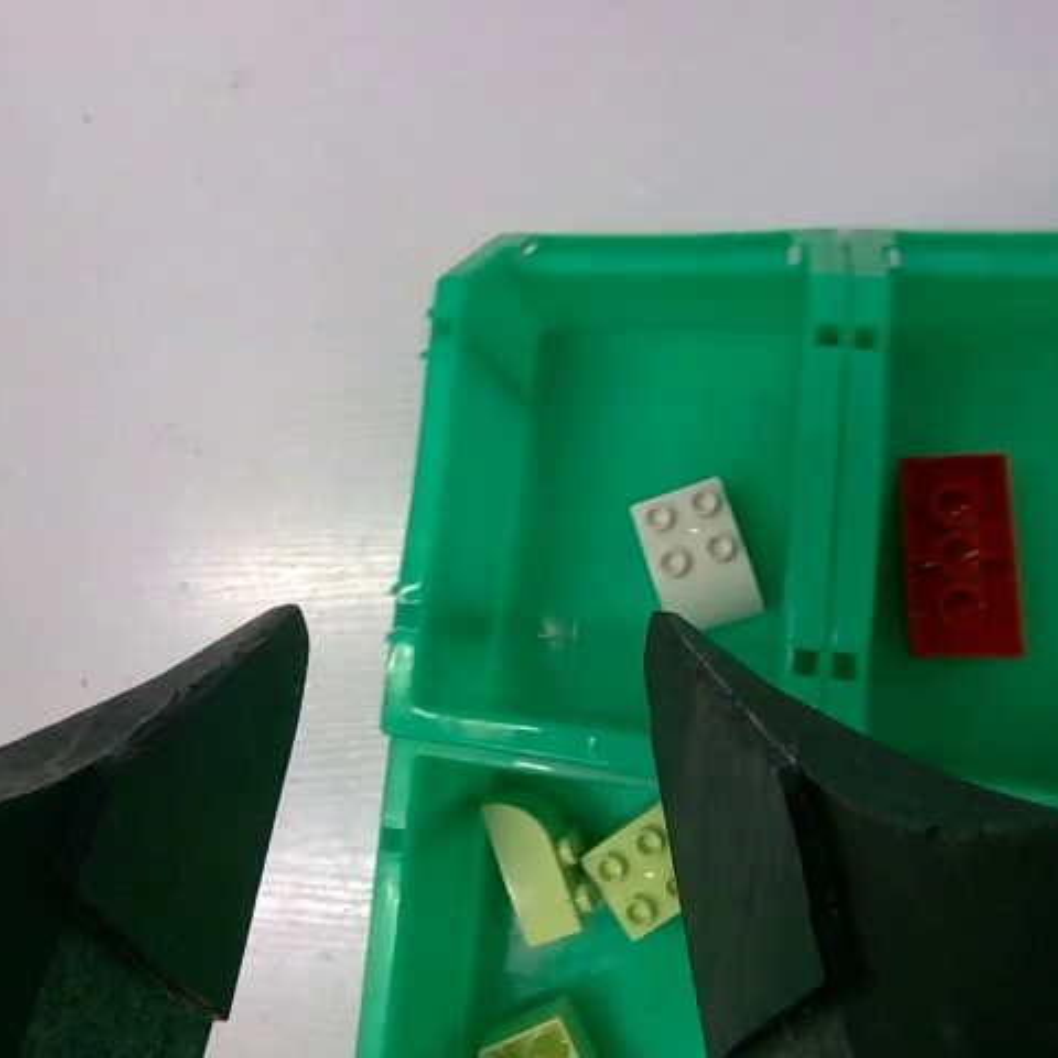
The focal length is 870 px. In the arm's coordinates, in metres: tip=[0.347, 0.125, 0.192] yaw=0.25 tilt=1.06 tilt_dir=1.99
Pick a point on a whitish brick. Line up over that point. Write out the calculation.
Whitish brick: at (699, 552)
Where the gripper would land: (630, 651)
Offset right in the image ≈ 0.028 m
Offset up in the image ≈ 0.031 m
Image right, in the arm's axes = (cos(yaw), sin(yaw)) = (cos(0.25), sin(0.25)) = (0.969, 0.247)
Image up, in the arm's axes = (-sin(yaw), cos(yaw)) = (-0.247, 0.969)
Move = offset right · image right + offset up · image up = 0.028 · (0.969, 0.247) + 0.031 · (-0.247, 0.969) = (0.019, 0.037) m
Goal = tip + move = (0.347, 0.125) + (0.019, 0.037) = (0.366, 0.162) m
Length of the move = √(0.019² + 0.037²) = 0.042 m
Lined up before the move (within 0.02 m)? 0.042 ≥ 0.02, so no
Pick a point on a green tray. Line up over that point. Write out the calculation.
Green tray: at (660, 247)
Where the gripper would land: (630, 651)
Offset right in the image ≈ 0.019 m
Offset up in the image ≈ 0.134 m
Image right, in the arm's axes = (cos(yaw), sin(yaw)) = (cos(0.25), sin(0.25)) = (0.969, 0.247)
Image up, in the arm's axes = (-sin(yaw), cos(yaw)) = (-0.247, 0.969)
Move = offset right · image right + offset up · image up = 0.019 · (0.969, 0.247) + 0.134 · (-0.247, 0.969) = (-0.015, 0.135) m
Goal = tip + move = (0.347, 0.125) + (-0.015, 0.135) = (0.332, 0.260) m
Length of the move = √((-0.015)² + 0.135²) = 0.136 m
Lined up before the move (within 0.02 m)? 0.136 ≥ 0.02, so no
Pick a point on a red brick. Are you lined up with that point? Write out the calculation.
Red brick: at (957, 554)
Where the gripper would land: (630, 651)
Offset right in the image ≈ 0.105 m
Offset up in the image ≈ 0.029 m
Image right, in the arm's axes = (cos(yaw), sin(yaw)) = (cos(0.25), sin(0.25)) = (0.969, 0.247)
Image up, in the arm's axes = (-sin(yaw), cos(yaw)) = (-0.247, 0.969)
Move = offset right · image right + offset up · image up = 0.105 · (0.969, 0.247) + 0.029 · (-0.247, 0.969) = (0.095, 0.054) m
Goal = tip + move = (0.347, 0.125) + (0.095, 0.054) = (0.442, 0.179) m
Length of the move = √(0.095² + 0.054²) = 0.109 m
Lined up (within 0.02 m)? 0.109 ≥ 0.02, so no
